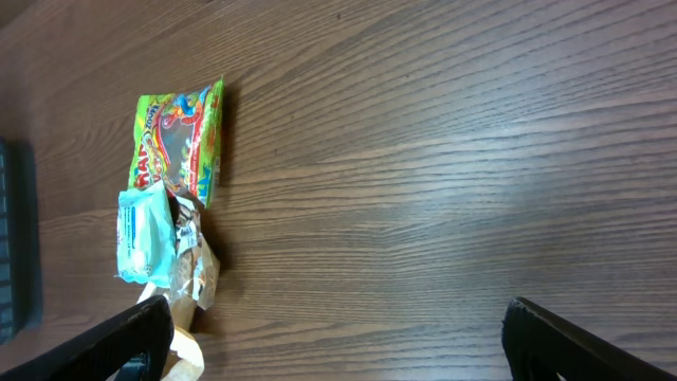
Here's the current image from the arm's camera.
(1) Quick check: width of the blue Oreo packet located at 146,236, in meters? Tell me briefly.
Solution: The true width of the blue Oreo packet located at 146,236 is 0.068 meters.
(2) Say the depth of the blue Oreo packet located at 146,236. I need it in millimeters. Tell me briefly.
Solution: The blue Oreo packet located at 146,236 sits 403 millimeters from the camera.
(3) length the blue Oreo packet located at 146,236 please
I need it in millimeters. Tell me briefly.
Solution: Measured end to end, the blue Oreo packet located at 146,236 is approximately 113 millimeters.
